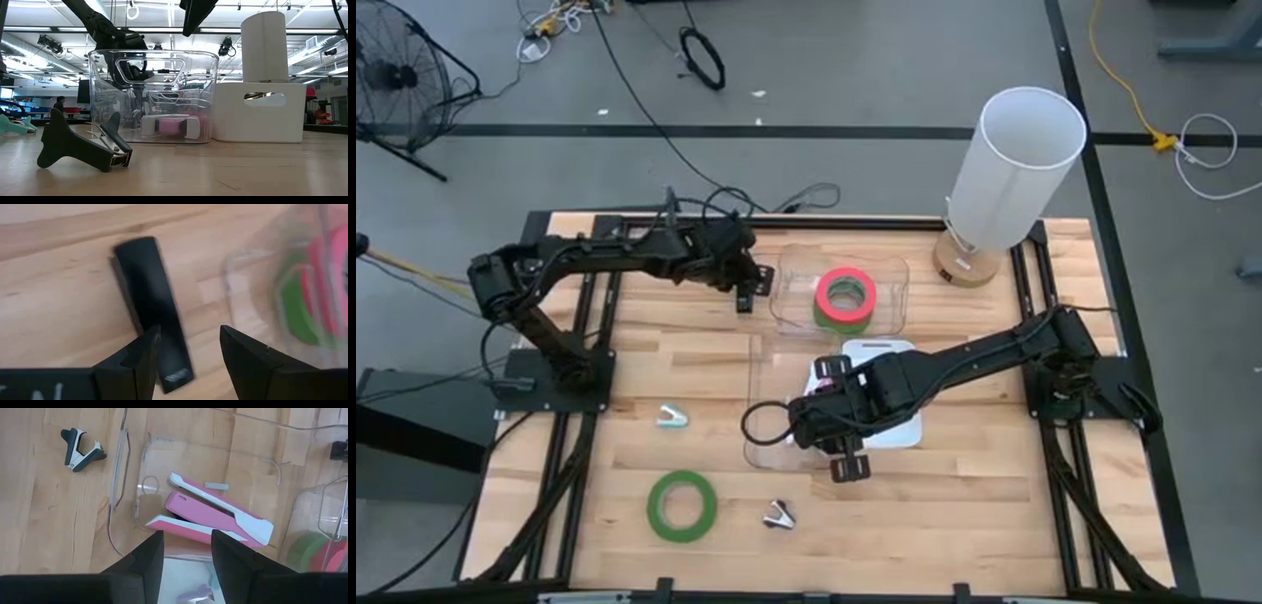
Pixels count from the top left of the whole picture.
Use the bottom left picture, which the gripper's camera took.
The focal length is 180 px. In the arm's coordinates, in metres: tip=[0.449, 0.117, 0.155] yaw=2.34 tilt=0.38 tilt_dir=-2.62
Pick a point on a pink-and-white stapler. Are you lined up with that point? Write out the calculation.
Pink-and-white stapler: at (212, 514)
Spot straight below the gripper: (171, 521)
Gap right in the picture: about 0.057 m
Gap up in the picture: about 0.010 m
Picture right, in the arm's axes = (cos(yaw), sin(yaw)) = (cos(2.34), sin(2.34)) = (-0.696, 0.718)
Picture up, in the arm's axes = (-sin(yaw), cos(yaw)) = (-0.718, -0.696)
Move = gap right * picture right + gap up * picture up = 0.057 * (-0.696, 0.718) + 0.010 * (-0.718, -0.696) = (-0.047, 0.034) m
Target = tip + move = (0.449, 0.117) + (-0.047, 0.034) = (0.402, 0.151) m
Length of the move = sqrt((-0.047)^2 + 0.034^2) = 0.058 m
Lined up (within 0.02 m)? 0.058 >= 0.02, so no
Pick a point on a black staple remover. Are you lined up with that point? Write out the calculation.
Black staple remover: at (83, 461)
Spot straight below the gripper: (171, 521)
Gap right in the picture: about -0.120 m
Gap up in the picture: about 0.082 m
Picture right, in the arm's axes = (cos(yaw), sin(yaw)) = (cos(2.34), sin(2.34)) = (-0.696, 0.718)
Picture up, in the arm's axes = (-sin(yaw), cos(yaw)) = (-0.718, -0.696)
Move = gap right * picture right + gap up * picture up = -0.120 * (-0.696, 0.718) + 0.082 * (-0.718, -0.696) = (0.025, -0.143) m
Target = tip + move = (0.449, 0.117) + (0.025, -0.143) = (0.474, -0.026) m
Length of the move = sqrt(0.025^2 + (-0.143)^2) = 0.145 m
Lined up (within 0.02 m)? 0.145 >= 0.02, so no
